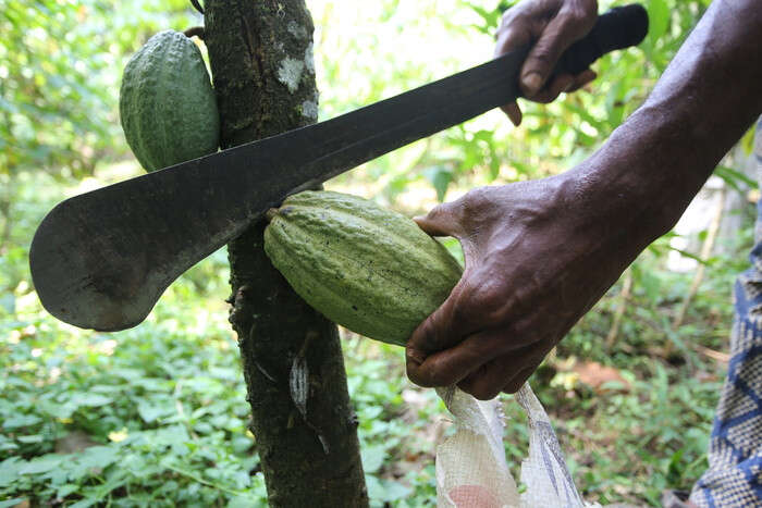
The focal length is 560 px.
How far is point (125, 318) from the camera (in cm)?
38.2
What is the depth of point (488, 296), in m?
0.357
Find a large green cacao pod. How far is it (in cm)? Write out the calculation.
Location: (360, 263)
Edges: (269, 215), (441, 302)
Apparent span = √((441 - 269)² + (302 - 215)²) = 193 px
Actual span ≈ 13.5 cm
Depth = focal length · actual span / apparent span = 560 · 13.5 / 193 = 39.2 cm
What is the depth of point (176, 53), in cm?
40.5
